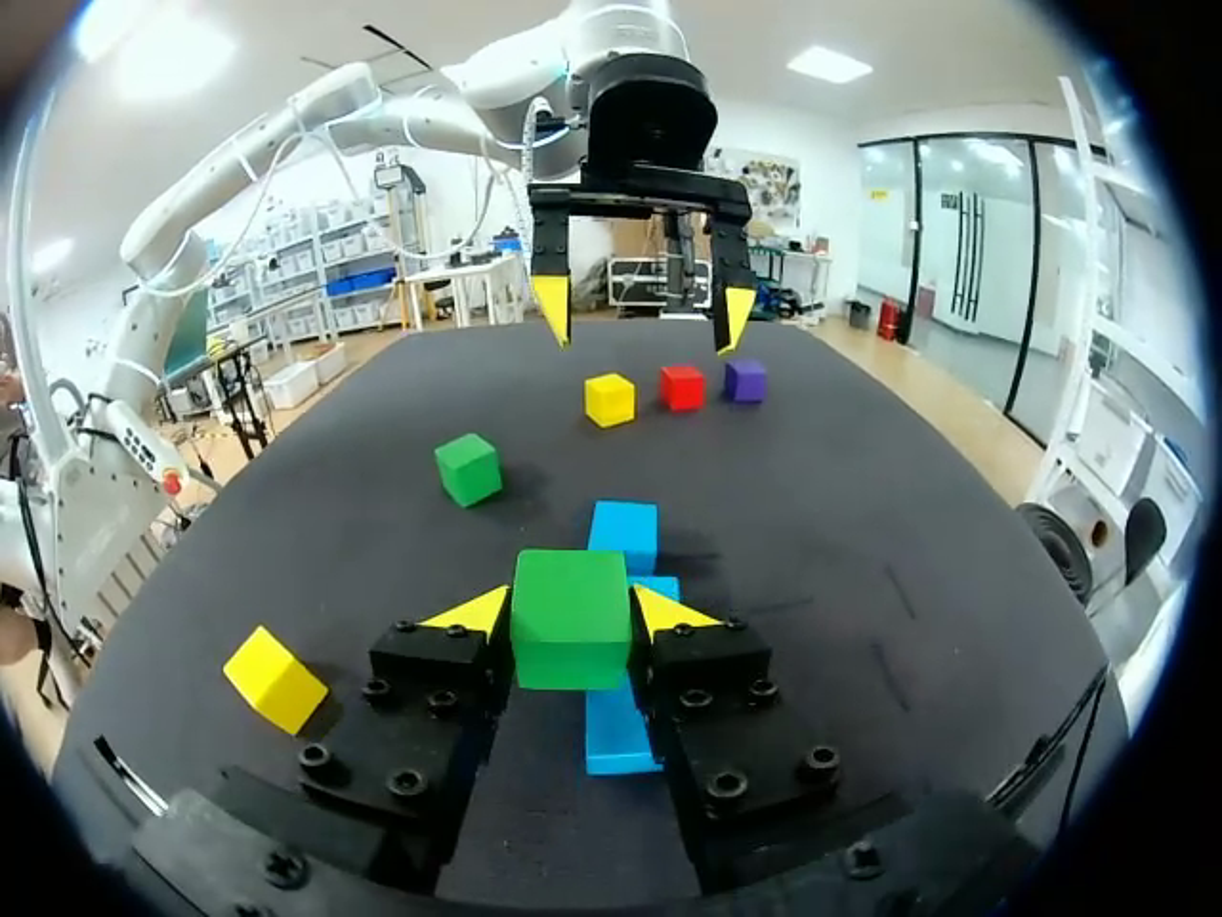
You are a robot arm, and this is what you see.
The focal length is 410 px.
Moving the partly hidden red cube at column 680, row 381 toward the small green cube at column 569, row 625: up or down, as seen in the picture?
Down
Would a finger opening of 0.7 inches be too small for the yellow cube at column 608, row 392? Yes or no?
Yes
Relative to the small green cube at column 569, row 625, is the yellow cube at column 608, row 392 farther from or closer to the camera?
Farther
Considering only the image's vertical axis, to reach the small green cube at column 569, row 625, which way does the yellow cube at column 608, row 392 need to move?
Down
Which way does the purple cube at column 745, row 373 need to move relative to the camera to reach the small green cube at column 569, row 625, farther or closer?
Closer
